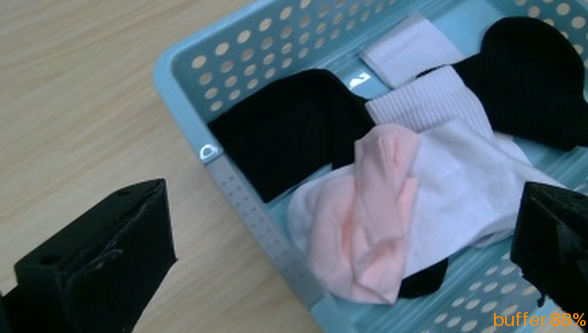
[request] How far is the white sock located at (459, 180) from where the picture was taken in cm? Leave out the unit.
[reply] 22.3
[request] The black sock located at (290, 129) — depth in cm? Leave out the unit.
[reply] 25.2
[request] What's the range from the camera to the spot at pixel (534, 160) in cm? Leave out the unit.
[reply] 25.6
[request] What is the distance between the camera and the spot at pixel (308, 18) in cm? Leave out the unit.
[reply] 23.0
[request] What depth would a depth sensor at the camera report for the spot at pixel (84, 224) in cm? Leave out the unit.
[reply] 7.0
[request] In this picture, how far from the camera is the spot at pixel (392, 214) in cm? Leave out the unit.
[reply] 20.2
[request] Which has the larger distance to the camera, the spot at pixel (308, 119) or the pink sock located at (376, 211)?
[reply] spot at pixel (308, 119)
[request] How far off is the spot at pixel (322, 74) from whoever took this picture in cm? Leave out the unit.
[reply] 25.1
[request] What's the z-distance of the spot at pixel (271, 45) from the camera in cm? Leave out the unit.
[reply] 22.8
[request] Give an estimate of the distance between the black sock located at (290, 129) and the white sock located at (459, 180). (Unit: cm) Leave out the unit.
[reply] 12.0
